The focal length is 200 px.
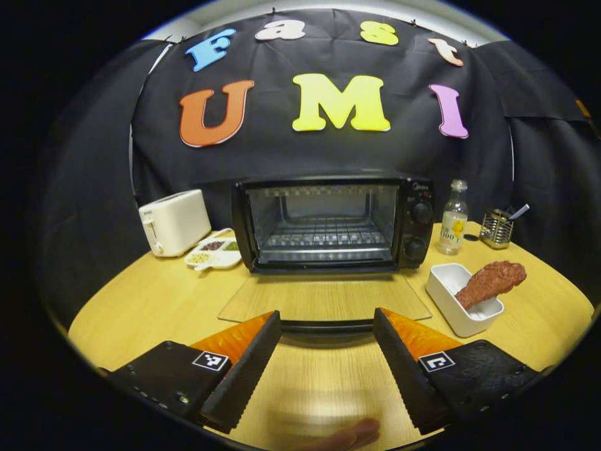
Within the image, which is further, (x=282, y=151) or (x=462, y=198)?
(x=282, y=151)

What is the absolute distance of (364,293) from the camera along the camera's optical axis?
28.5cm

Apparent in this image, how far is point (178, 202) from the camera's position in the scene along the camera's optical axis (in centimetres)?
43.0

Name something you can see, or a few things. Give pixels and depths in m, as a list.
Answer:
- white toaster (173, 222): 0.416 m
- small bottle (452, 219): 0.319 m
- white dish (456, 304): 0.171 m
- metal holder (496, 228): 0.321 m
- brown drumstick (490, 282): 0.164 m
- black electric oven (333, 222): 0.481 m

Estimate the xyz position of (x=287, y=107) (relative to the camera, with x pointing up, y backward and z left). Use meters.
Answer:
(0.435, -0.548, 0.058)

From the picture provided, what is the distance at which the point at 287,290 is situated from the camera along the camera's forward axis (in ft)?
1.03

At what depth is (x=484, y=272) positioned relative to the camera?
0.18m

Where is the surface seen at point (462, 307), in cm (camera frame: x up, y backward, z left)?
(-11.2, -15.9, -18.7)

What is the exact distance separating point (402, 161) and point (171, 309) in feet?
2.45

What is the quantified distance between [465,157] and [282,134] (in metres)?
0.67

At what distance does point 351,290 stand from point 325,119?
562 millimetres

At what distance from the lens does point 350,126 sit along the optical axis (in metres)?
0.55

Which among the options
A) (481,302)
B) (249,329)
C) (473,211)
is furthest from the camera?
(473,211)

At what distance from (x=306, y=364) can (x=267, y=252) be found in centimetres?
23.1

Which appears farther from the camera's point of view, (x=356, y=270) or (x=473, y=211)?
(x=473, y=211)

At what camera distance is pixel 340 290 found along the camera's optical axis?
0.30 meters

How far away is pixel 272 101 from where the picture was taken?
0.54 meters

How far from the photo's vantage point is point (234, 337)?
0.324 feet
